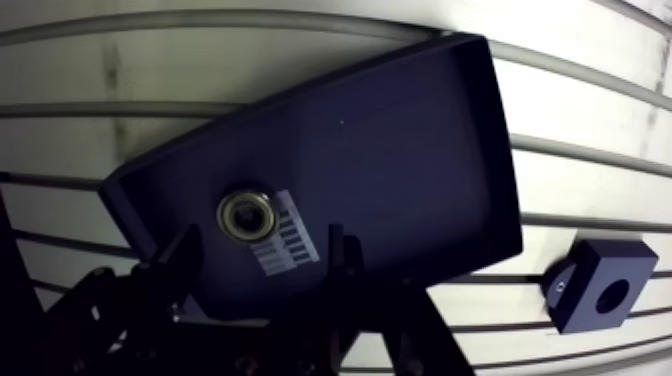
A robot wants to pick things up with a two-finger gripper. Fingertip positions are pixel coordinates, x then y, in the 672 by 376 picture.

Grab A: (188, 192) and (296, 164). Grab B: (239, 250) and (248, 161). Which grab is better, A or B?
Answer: B

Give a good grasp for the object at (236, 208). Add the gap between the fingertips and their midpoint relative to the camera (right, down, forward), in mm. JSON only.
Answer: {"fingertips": [[205, 193], [296, 229]], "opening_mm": 55, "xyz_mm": [-45, 7, 210]}

